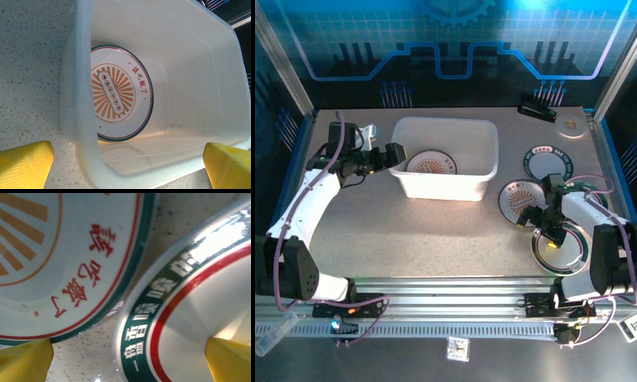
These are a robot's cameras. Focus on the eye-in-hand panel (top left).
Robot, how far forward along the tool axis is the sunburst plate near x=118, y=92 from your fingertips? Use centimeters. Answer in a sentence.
The sunburst plate near x=118, y=92 lies ahead of the gripper tips, along the gripper axis, by 19.7 cm.
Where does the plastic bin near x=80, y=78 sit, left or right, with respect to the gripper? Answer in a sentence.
Relative to my fingers, the plastic bin near x=80, y=78 is on my left.
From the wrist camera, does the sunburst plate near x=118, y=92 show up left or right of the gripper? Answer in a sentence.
The side of the gripper that the sunburst plate near x=118, y=92 is on is the left.
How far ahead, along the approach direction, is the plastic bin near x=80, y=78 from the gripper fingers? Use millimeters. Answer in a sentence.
The approach-axis offset between the TCP and the plastic bin near x=80, y=78 is 32 mm.
